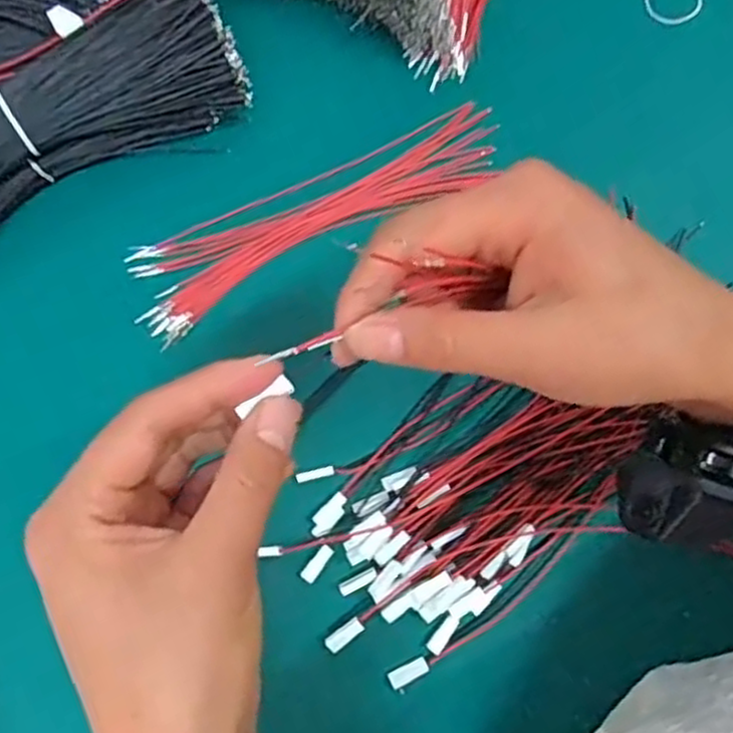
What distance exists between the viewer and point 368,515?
1.223 ft

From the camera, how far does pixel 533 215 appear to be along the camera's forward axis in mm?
211

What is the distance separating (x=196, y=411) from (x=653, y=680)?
0.24 meters

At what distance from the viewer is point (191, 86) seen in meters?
0.41

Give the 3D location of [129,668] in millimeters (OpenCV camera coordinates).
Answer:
(-65, 83, 201)

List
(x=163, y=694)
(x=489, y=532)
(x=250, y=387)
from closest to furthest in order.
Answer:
(x=163, y=694), (x=250, y=387), (x=489, y=532)

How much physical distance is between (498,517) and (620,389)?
158 millimetres

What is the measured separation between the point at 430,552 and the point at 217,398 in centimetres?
17.6

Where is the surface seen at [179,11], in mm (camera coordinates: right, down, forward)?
(-98, -185, 383)

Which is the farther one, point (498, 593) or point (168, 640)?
point (498, 593)

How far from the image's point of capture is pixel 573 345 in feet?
0.70

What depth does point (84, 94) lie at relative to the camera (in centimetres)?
38.4

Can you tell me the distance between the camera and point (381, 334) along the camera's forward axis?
0.23 meters

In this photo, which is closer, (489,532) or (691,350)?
(691,350)

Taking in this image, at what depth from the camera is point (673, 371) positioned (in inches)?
8.53

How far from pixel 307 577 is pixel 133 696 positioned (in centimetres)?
16.9

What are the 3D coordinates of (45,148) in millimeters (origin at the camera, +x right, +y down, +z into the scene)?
(-169, -115, 387)

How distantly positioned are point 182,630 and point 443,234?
13.5 centimetres

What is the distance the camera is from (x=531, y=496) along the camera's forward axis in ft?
1.22

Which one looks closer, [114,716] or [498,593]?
[114,716]

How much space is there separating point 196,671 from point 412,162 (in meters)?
0.32

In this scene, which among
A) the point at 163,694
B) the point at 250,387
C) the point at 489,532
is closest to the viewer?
the point at 163,694

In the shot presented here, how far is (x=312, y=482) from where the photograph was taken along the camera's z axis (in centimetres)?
37.9
